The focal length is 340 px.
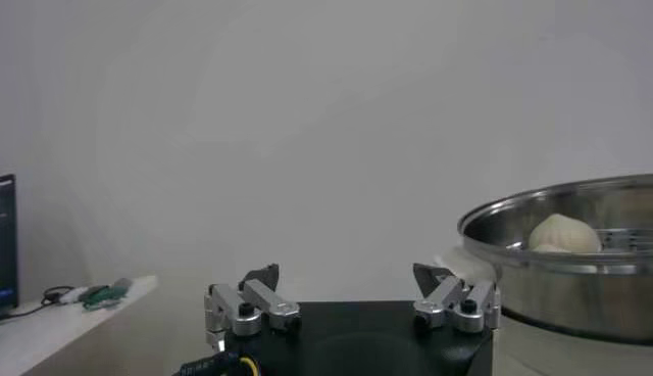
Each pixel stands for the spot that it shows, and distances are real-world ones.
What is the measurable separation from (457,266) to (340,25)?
0.507m

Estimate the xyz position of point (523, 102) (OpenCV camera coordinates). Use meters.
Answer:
(0.369, -0.167, 0.631)

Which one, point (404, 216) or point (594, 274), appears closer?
point (594, 274)

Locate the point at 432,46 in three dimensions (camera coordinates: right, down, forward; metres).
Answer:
(0.195, -0.275, 0.636)

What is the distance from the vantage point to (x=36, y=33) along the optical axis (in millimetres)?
709

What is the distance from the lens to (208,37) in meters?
0.675

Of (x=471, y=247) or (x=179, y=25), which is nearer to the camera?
(x=471, y=247)

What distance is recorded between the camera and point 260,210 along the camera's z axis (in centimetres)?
69.9

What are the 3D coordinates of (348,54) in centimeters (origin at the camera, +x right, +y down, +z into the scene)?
(3.7, -26.5, 65.2)

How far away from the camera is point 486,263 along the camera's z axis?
0.344 meters

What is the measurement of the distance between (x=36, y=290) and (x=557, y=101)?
3.864 feet

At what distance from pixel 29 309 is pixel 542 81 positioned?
1015 mm

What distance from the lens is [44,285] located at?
0.758 meters

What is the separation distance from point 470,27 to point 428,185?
30.8 centimetres

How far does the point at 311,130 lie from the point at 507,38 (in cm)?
40.7

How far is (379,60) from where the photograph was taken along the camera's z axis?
0.648 meters

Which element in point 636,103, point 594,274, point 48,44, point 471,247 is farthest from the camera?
point 48,44

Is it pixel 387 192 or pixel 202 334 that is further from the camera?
pixel 202 334

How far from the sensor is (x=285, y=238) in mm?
700

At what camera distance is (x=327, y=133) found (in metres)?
0.671

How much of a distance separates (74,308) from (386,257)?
546mm

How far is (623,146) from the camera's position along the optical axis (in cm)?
62.3

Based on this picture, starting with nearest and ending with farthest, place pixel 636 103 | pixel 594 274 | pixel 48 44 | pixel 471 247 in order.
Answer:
1. pixel 594 274
2. pixel 471 247
3. pixel 636 103
4. pixel 48 44
